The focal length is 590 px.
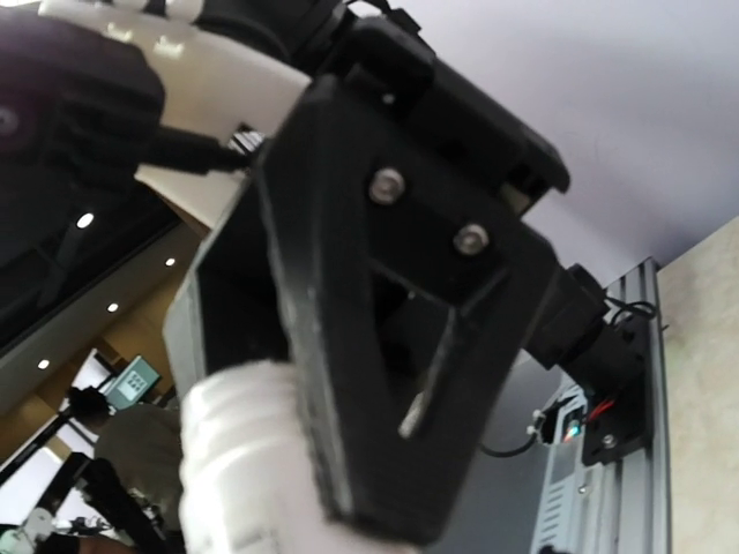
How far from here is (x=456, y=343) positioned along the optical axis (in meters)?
0.111

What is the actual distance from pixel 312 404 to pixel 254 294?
0.064 m

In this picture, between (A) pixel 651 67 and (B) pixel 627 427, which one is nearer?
(B) pixel 627 427

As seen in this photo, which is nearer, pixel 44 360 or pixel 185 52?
pixel 185 52

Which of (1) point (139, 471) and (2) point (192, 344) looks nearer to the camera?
(2) point (192, 344)

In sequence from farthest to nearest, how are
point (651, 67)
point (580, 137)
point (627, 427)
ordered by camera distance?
point (580, 137)
point (651, 67)
point (627, 427)

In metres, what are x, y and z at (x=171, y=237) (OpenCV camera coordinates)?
(-1.525, -0.318, 4.541)

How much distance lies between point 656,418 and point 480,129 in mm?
428

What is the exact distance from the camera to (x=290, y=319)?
0.316ft

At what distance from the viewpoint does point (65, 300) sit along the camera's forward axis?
13.980 ft

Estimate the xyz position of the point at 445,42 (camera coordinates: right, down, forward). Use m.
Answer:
(0.096, -0.278, 0.665)

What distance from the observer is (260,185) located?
120 mm

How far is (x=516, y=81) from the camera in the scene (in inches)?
25.90

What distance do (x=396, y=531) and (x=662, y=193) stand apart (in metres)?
0.688

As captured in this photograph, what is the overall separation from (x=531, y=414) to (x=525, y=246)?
571mm

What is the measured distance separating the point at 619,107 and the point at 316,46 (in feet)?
1.803

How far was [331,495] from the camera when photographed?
0.076 m

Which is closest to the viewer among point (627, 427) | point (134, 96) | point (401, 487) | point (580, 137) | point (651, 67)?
point (401, 487)

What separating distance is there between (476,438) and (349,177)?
0.167ft

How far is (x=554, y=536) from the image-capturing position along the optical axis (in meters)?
0.452

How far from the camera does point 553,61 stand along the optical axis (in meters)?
0.630

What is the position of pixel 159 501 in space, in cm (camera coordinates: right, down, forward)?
(-100.2, 110.2, 270.6)

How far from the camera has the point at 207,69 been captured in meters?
0.139
